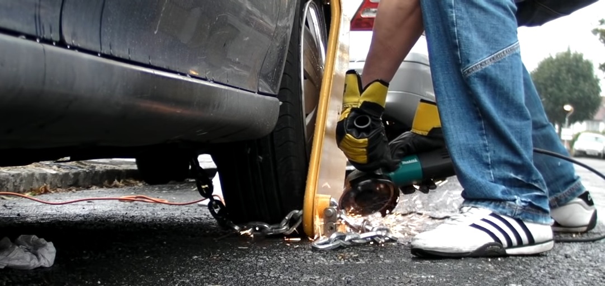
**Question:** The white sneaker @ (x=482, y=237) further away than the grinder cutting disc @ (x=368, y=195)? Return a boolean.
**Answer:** False

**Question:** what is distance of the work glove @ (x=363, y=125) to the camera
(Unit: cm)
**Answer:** Approx. 197.6 cm.

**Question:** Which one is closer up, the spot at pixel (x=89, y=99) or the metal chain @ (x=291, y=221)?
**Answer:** The spot at pixel (x=89, y=99).

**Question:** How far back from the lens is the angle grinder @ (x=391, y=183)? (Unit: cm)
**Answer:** Approx. 210.0 cm.

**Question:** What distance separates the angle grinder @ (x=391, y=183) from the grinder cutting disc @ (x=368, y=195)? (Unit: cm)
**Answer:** Approx. 6.0 cm.

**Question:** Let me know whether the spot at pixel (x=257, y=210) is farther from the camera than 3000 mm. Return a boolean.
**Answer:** False

